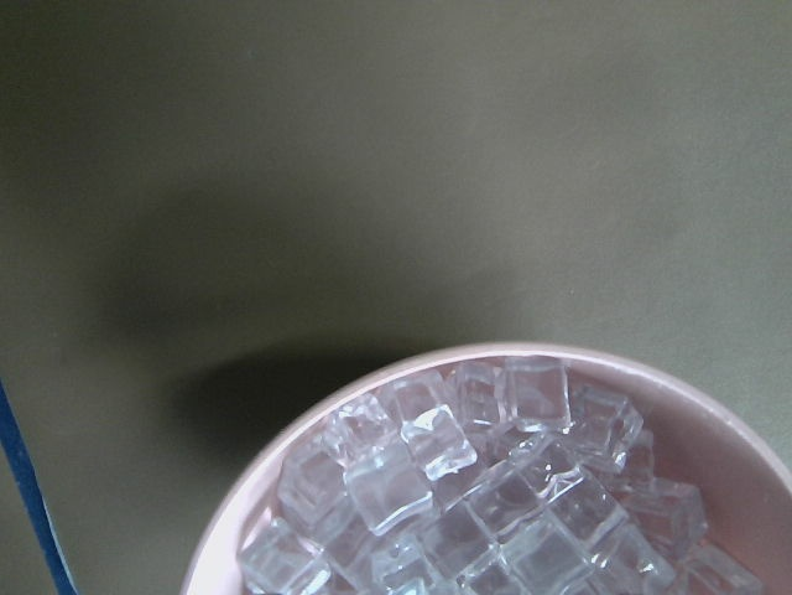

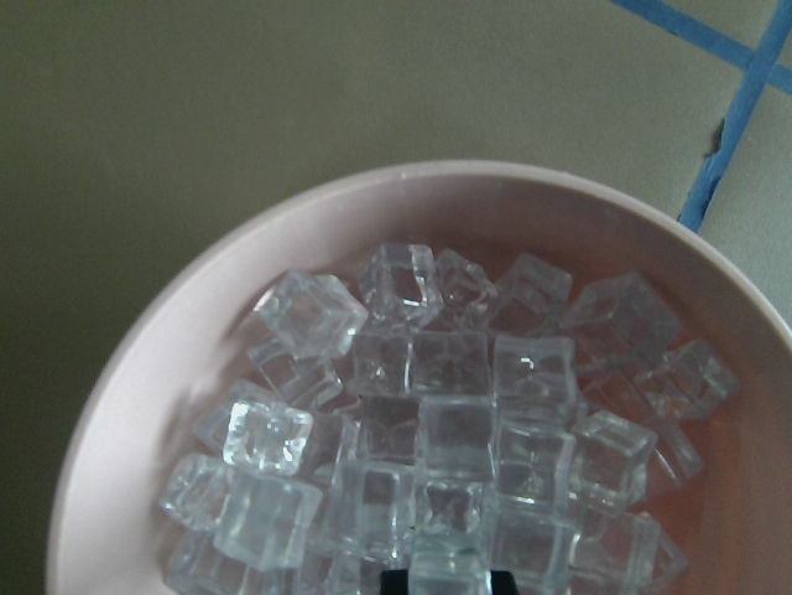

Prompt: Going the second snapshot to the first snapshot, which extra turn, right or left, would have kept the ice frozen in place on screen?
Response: Right

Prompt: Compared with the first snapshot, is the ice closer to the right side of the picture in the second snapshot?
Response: No

